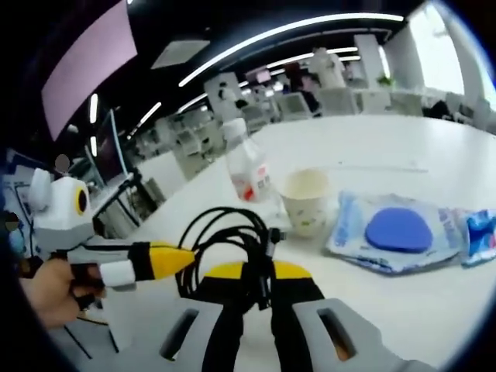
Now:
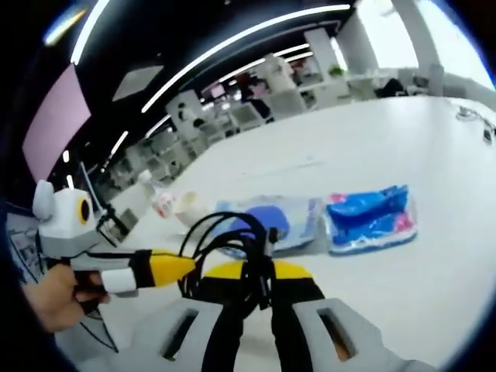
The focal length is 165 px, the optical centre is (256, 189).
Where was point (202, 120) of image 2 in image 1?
[245, 102]
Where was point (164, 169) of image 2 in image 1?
[196, 144]
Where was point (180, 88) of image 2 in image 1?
[222, 69]
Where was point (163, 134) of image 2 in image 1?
[196, 112]
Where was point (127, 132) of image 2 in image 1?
[160, 103]
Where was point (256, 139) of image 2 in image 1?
[330, 129]
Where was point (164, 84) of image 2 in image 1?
[207, 61]
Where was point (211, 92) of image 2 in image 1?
[257, 77]
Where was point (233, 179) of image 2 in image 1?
[326, 166]
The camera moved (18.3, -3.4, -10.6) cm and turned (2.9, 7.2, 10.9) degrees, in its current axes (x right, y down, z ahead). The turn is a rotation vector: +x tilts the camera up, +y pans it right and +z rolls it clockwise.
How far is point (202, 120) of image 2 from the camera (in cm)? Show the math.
Same point in image 1: (245, 102)
Lens distortion: too large to triangulate
Depth by eye ≈ 278.2 cm
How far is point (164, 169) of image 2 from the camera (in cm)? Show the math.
Same point in image 1: (196, 144)
Lens distortion: too large to triangulate
Depth by eye ≈ 289.1 cm
